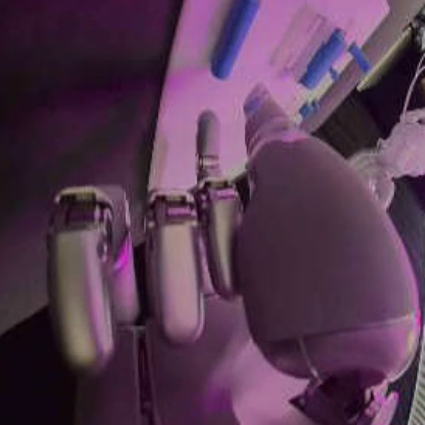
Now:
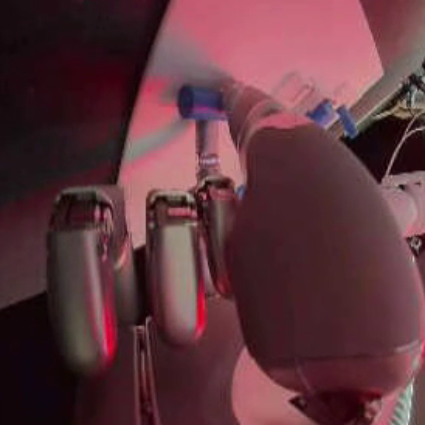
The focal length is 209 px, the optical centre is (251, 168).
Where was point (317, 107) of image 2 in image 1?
[330, 38]
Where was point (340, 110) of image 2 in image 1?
[352, 49]
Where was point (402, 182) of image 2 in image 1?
[420, 116]
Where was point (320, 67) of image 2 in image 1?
[331, 4]
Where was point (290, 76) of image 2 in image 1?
[306, 14]
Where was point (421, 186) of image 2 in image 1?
out of view
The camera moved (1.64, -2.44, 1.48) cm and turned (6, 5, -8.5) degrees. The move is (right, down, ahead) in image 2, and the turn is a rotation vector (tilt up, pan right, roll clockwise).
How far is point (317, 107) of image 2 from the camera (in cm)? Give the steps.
In image 1: (330, 38)
Lens distortion: too large to triangulate
Depth by eye ~ 18.6 cm
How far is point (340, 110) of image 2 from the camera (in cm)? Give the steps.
In image 1: (352, 49)
Lens distortion: too large to triangulate
Depth by eye ~ 29.0 cm
